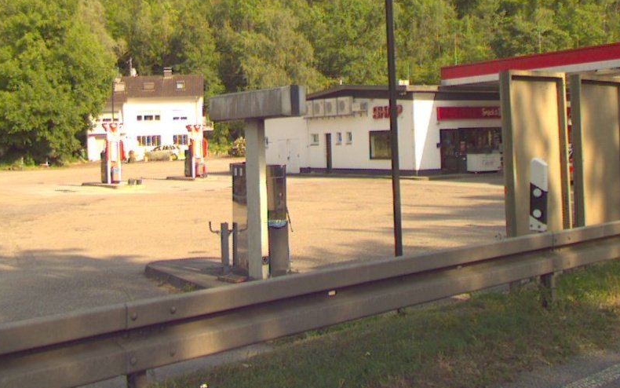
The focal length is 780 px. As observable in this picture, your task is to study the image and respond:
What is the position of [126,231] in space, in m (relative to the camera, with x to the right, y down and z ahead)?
(-4.09, 0.80, 17.13)

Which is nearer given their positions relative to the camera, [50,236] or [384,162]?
[50,236]

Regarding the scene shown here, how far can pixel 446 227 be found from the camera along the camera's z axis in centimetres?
1705

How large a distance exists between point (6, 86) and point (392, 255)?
59644 millimetres

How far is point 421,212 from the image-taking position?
21.0 meters

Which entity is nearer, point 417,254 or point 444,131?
point 417,254

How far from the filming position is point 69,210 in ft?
73.6

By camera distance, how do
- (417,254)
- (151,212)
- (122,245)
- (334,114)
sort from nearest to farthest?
(417,254), (122,245), (151,212), (334,114)

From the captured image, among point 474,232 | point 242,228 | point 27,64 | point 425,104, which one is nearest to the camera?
point 242,228

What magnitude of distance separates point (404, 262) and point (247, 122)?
3.85m

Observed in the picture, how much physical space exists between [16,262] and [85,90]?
186 ft

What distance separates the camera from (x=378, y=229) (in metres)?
16.8

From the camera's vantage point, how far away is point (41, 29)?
2645 inches

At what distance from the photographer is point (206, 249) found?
1399 centimetres

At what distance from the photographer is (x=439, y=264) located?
40.1ft

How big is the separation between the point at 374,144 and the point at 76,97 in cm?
3616

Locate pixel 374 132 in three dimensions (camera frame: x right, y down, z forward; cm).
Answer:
(326, -312, 4109)

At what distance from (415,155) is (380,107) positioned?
3431 millimetres

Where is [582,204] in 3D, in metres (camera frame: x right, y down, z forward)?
(2.98, 0.09, 9.19)

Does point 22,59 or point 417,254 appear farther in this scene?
point 22,59

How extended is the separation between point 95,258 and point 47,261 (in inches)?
31.5

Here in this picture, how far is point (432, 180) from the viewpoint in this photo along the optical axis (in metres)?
35.5

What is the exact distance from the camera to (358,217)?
66.2 feet
